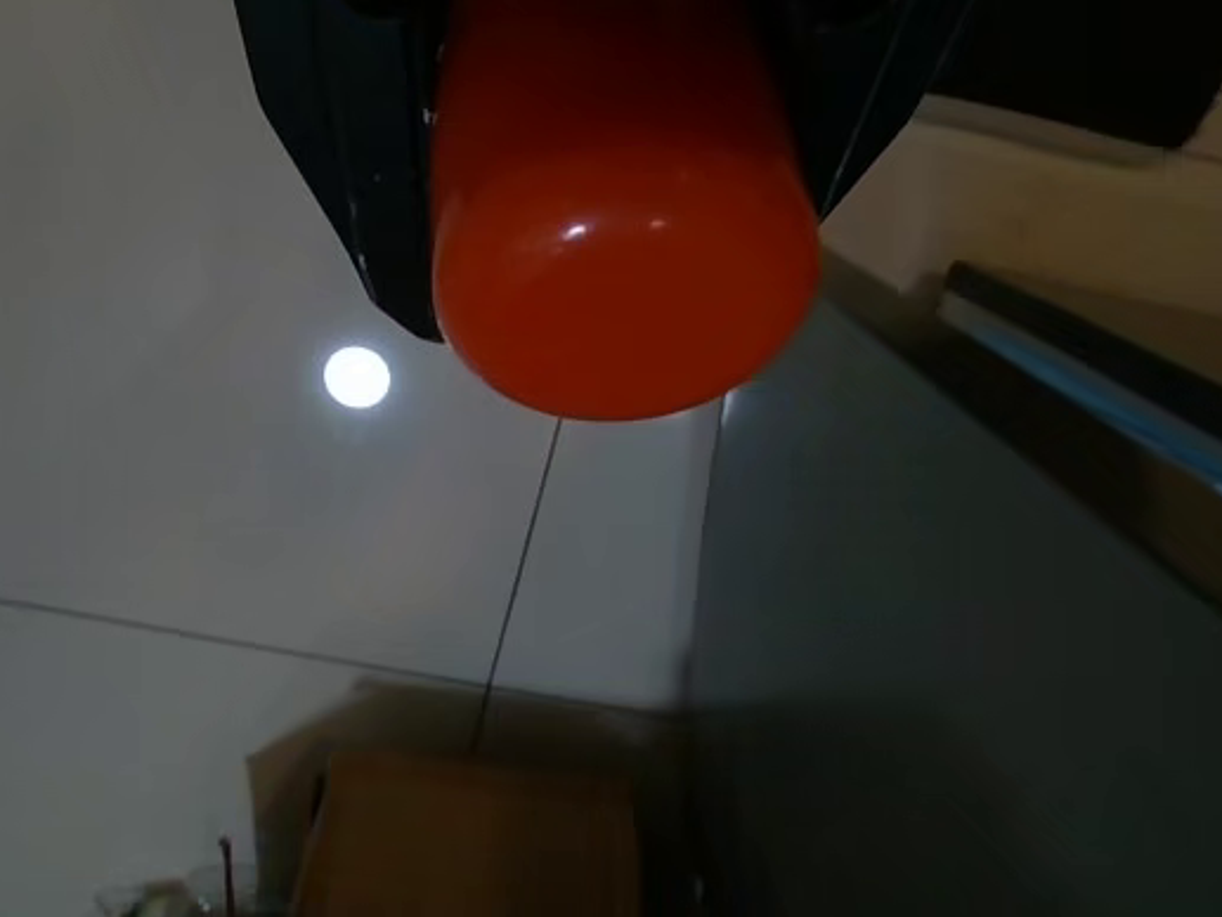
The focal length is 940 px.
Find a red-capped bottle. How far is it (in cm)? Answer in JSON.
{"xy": [622, 166], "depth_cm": 5.9}
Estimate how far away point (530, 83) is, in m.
0.06
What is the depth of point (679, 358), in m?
0.07
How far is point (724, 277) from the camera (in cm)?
6.2
